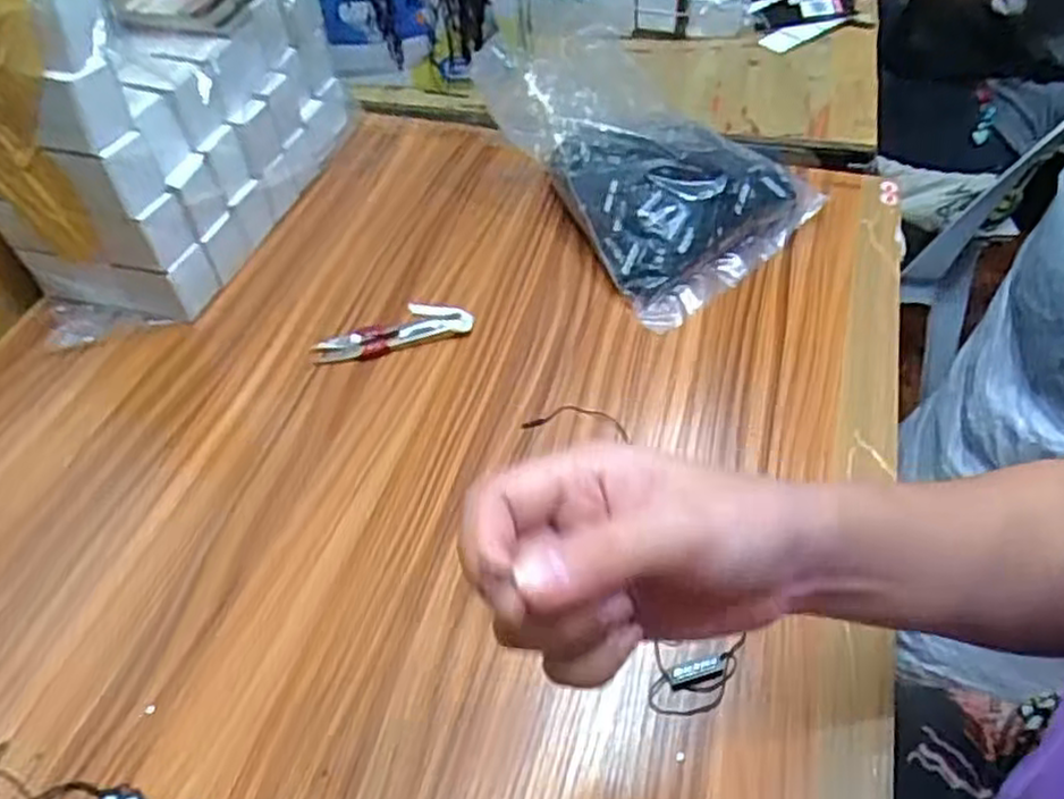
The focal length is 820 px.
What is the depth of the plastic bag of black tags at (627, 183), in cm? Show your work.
Edges: (493, 39), (697, 310)
Real size ≈ 27.2 cm
Size in the image = sqrt((697 - 493)^2 + (310 - 39)^2) = 339 px
Depth = focal length * real size / size in the image = 820 * 27.2 / 339 = 65.8 cm
